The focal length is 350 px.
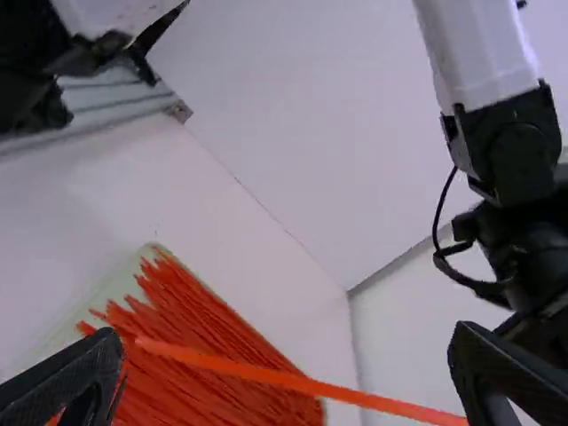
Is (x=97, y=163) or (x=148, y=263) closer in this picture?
(x=148, y=263)

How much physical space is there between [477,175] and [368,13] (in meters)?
0.588

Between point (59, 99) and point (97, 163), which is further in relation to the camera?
point (97, 163)

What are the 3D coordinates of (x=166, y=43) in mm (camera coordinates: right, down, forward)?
(-257, -375, 747)

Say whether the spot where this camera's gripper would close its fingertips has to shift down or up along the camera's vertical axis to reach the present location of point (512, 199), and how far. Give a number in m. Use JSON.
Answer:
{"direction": "up", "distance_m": 0.047}

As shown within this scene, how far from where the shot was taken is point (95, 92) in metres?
0.539

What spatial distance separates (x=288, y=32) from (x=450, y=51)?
1.861ft

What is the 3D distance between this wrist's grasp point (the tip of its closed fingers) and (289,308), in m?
0.587

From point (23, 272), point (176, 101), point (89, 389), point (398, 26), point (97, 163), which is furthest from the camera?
point (176, 101)

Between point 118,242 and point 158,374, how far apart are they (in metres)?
0.170

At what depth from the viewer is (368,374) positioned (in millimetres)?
719

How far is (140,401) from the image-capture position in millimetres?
322

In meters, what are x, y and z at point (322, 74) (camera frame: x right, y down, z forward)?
(0.080, -0.307, 0.745)

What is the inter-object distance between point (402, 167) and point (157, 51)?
1.993 ft

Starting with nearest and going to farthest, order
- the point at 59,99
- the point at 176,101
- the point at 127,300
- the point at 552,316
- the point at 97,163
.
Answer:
the point at 552,316
the point at 127,300
the point at 59,99
the point at 97,163
the point at 176,101

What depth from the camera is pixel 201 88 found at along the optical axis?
30.54 inches

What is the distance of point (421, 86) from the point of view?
74.1 centimetres

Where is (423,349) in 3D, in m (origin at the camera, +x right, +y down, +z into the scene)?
(0.271, 0.259, 0.678)

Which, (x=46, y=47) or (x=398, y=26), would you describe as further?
(x=398, y=26)

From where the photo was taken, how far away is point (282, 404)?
46.6 cm

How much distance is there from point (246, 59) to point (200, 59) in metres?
0.102

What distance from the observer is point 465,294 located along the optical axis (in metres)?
0.708

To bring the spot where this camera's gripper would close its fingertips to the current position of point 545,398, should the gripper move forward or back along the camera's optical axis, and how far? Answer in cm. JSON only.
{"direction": "back", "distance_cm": 3.3}

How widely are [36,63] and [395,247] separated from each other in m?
0.812

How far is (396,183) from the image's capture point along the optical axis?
83.0cm

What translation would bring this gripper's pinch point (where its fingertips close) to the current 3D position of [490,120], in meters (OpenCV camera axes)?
(0.138, -0.101, 0.139)

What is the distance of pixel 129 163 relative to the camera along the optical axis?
0.553 metres
